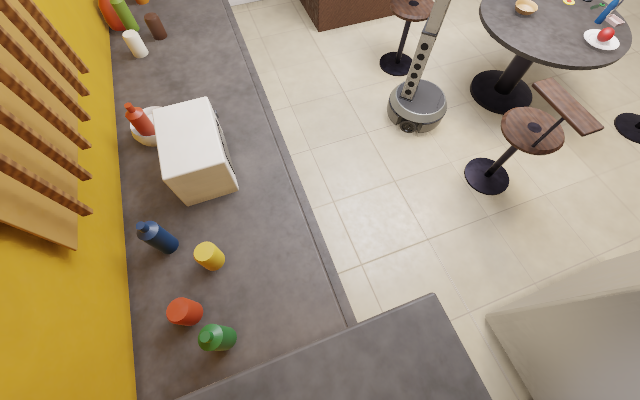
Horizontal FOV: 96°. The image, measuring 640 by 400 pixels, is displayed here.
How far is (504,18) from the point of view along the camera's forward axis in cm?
241.6

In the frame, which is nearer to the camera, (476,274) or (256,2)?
(476,274)

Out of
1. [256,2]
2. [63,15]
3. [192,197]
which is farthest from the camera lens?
[256,2]

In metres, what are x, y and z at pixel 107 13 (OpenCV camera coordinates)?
(-1.501, -1.318, 2.036)

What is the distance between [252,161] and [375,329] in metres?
1.187

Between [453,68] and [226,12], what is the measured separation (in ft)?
8.240

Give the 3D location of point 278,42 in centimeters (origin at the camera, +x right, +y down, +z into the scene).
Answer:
(-50.5, -191.8, 350.9)

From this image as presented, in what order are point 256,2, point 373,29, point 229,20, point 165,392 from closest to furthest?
point 165,392 → point 229,20 → point 373,29 → point 256,2

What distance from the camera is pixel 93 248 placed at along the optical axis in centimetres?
116.0

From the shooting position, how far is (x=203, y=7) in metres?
2.286

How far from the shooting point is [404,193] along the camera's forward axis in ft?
8.461

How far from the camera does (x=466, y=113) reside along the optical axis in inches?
118.78

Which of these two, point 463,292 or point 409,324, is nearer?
point 409,324

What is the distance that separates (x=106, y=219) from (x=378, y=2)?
375.9 centimetres

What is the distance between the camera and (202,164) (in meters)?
1.293

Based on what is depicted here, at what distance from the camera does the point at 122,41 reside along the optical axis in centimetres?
208.9

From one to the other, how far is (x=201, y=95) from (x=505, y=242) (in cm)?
256.6

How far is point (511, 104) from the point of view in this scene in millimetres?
3002

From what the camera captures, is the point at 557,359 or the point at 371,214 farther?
the point at 371,214

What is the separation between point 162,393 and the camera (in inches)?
44.47

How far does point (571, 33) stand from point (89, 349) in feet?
11.912

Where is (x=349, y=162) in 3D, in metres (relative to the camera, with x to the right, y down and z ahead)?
(0.279, -0.354, 2.724)

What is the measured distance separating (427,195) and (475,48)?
87.42 inches
